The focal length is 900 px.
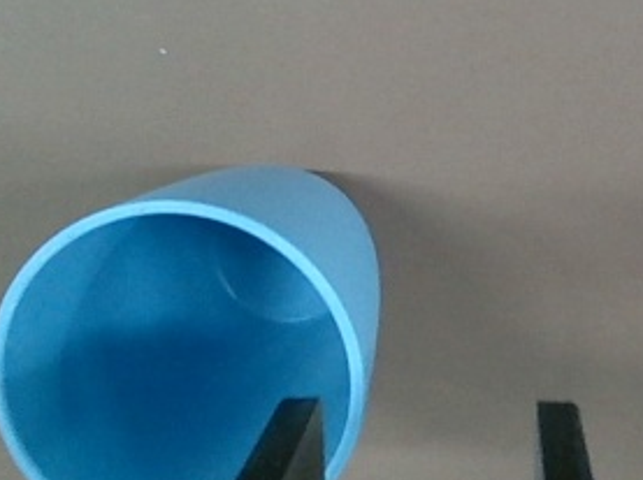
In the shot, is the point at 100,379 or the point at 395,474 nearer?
the point at 100,379

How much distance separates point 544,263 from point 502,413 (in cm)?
5.3

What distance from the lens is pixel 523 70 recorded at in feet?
0.882

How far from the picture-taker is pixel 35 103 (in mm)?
300

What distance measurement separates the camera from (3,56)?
0.298 metres

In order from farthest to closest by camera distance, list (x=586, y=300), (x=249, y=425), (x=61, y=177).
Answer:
1. (x=61, y=177)
2. (x=586, y=300)
3. (x=249, y=425)

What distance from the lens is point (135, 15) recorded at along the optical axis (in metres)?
0.287

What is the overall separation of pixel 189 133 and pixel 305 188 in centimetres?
5.9

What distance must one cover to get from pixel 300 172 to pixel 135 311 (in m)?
0.061

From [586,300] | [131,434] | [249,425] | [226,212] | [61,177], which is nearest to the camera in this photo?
[226,212]

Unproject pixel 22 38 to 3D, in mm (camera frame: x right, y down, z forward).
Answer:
(-92, -64, 295)

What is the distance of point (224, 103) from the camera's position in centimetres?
28.9

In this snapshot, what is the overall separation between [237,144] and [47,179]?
6.3 cm

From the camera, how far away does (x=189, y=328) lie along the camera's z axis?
288 mm

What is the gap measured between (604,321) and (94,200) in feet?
0.553

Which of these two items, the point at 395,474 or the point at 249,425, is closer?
the point at 249,425

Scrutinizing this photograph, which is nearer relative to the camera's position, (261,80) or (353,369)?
(353,369)

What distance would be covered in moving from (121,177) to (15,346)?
0.102 metres

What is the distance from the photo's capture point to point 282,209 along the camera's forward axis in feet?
0.679

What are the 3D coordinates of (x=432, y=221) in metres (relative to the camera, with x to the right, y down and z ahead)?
(0.036, -0.006, 0.287)

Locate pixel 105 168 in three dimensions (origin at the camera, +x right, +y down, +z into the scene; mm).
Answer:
(-67, -24, 302)

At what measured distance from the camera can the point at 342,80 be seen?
0.280m

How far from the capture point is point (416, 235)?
0.289 m
